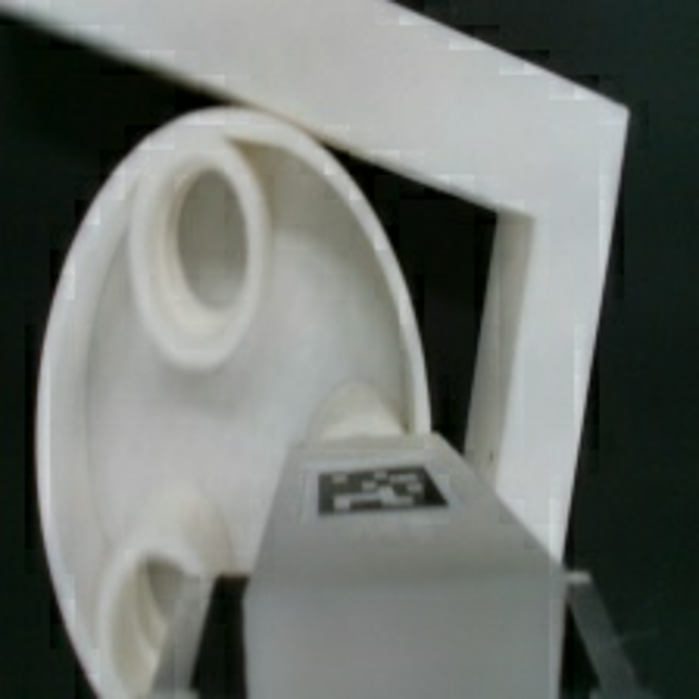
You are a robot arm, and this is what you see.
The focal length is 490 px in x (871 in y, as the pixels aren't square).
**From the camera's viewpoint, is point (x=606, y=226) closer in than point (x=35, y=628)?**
Yes

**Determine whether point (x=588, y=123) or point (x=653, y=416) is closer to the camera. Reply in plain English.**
Point (x=588, y=123) is the nearer one.

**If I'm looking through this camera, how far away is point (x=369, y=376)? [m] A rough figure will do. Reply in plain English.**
I'd estimate 0.14 m.

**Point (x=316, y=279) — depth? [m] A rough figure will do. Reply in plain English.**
Maybe 0.14 m.

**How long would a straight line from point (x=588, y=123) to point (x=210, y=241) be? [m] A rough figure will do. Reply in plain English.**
It's about 0.10 m.

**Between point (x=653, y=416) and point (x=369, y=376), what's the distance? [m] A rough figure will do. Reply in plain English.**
I'd say 0.10 m.

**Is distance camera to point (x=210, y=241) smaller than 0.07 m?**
No

